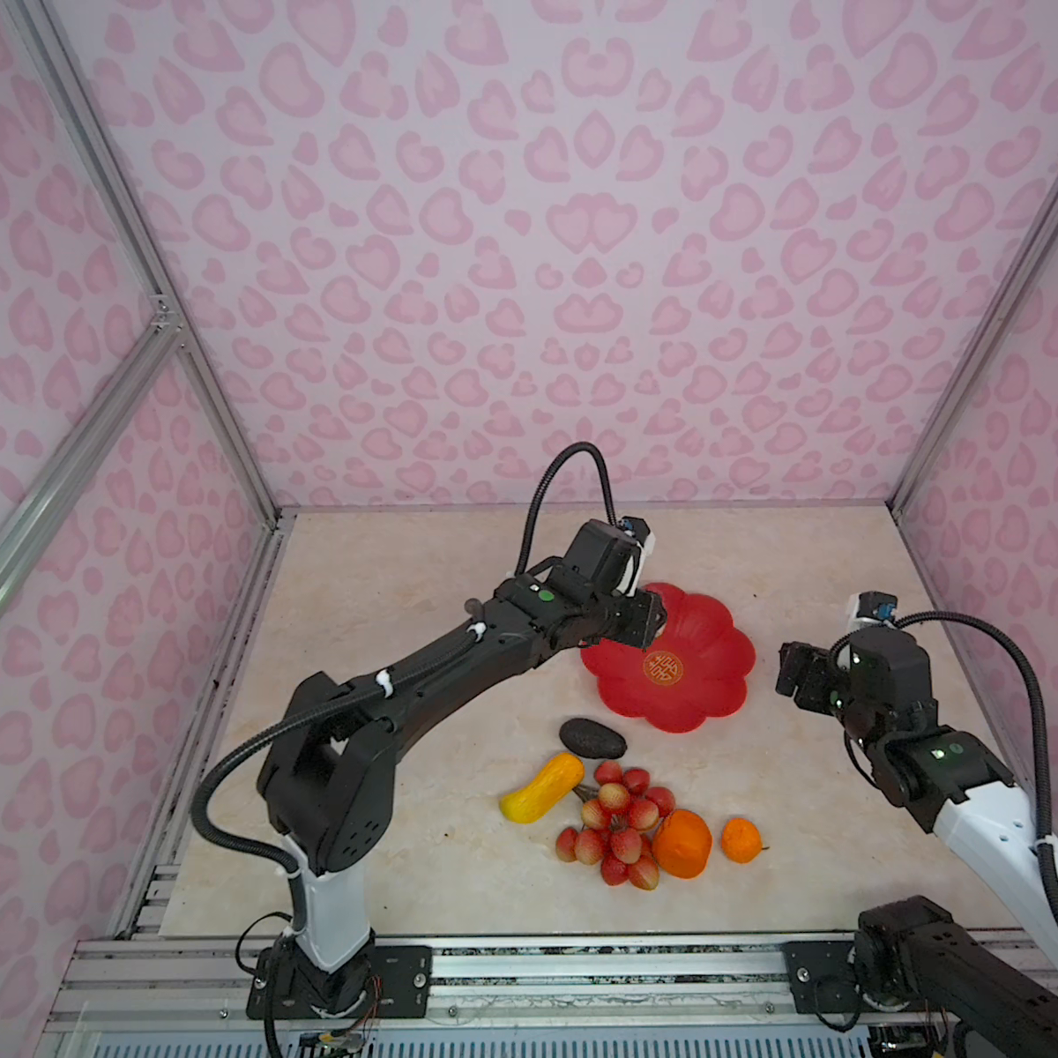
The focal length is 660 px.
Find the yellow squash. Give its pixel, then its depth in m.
(523, 804), 0.841 m
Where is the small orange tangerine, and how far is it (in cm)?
(741, 838), 81.1 cm
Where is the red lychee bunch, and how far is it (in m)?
(623, 814), 0.796 m
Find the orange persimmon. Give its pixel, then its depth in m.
(682, 840), 0.792 m
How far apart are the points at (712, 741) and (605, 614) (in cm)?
34.0
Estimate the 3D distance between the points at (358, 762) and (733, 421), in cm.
88.9
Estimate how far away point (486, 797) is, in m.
0.889
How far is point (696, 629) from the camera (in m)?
1.047
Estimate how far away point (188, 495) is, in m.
1.027
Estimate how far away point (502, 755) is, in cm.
93.0
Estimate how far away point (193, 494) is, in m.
1.046
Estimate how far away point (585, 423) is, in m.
1.133
